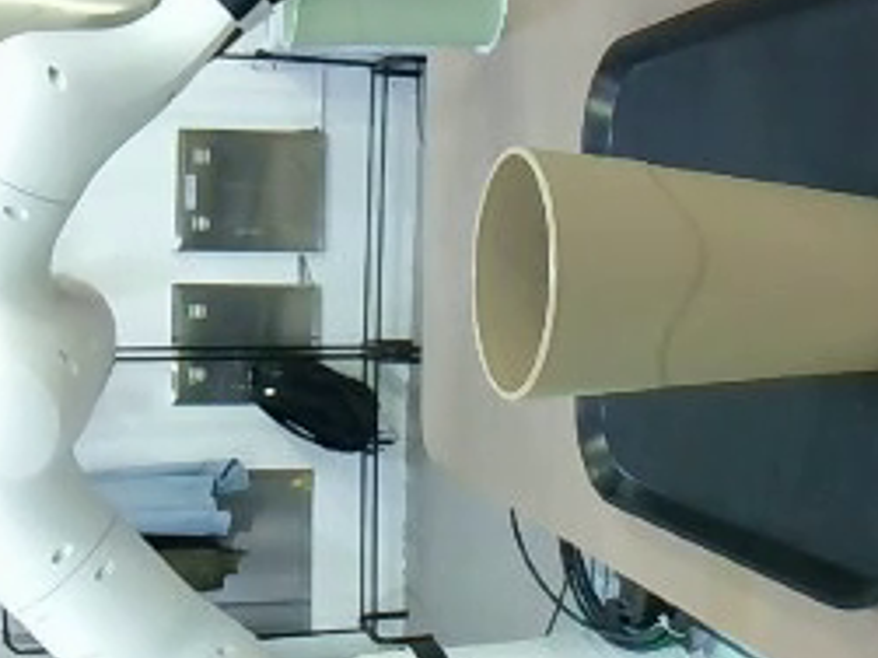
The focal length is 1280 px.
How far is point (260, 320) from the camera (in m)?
4.118
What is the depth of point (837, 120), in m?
0.512
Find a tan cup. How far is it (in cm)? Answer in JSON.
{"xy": [627, 274], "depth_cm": 39.8}
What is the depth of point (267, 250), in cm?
410.6
